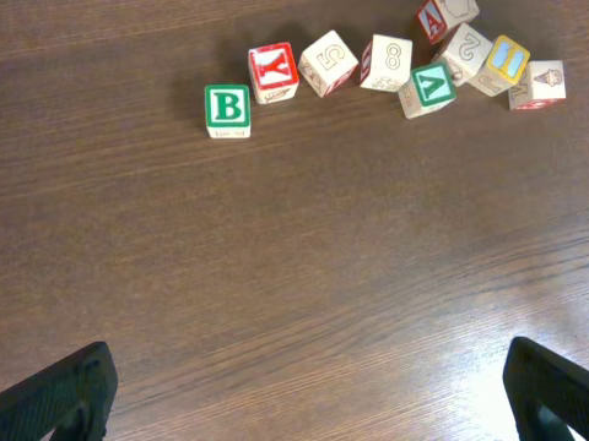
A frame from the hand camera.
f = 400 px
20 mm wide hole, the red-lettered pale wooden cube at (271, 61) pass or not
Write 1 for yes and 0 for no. 0
